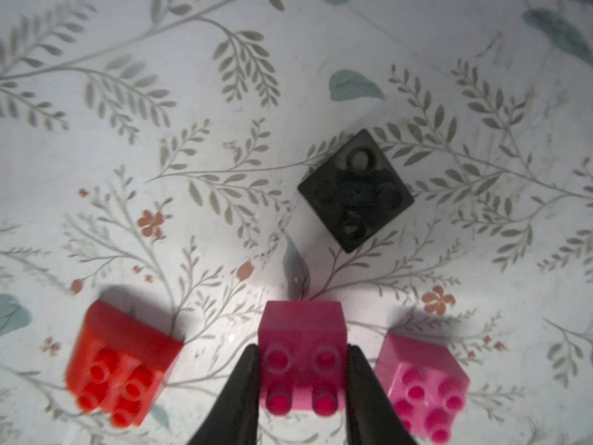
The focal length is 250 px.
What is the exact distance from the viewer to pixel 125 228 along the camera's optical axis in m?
0.12

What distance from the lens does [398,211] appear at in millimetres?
92

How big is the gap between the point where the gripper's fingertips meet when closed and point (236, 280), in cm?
4.9

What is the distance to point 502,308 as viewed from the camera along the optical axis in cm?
11.6

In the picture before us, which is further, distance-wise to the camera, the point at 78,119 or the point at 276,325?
the point at 78,119

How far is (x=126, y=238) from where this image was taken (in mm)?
122

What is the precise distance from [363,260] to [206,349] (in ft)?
0.30

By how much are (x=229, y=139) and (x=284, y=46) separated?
0.04 m

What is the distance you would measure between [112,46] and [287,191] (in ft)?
0.30

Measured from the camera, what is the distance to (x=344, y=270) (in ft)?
0.39

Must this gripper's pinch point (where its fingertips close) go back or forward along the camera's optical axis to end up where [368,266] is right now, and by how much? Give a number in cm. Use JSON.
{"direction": "forward", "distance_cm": 2.1}

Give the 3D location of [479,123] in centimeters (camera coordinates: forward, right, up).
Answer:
(10.1, 7.7, 3.9)

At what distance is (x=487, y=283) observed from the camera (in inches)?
4.50

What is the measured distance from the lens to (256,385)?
0.268ft

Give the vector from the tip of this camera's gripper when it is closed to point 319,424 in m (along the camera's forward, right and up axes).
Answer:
(0.041, 0.008, -0.053)

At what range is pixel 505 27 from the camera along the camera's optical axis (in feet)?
0.31

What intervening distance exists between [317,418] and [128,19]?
0.643ft

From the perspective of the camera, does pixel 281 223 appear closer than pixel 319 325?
No

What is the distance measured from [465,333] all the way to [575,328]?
0.170ft

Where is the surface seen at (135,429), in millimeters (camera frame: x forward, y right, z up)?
(145, -90, -108)

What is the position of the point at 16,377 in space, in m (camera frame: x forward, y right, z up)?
(0.143, -0.152, -0.079)

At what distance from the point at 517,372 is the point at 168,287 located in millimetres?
180

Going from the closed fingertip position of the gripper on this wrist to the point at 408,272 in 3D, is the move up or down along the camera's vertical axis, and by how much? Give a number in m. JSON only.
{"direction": "up", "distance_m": 0.027}

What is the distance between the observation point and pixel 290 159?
10.9 cm

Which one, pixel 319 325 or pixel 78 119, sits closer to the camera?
pixel 319 325
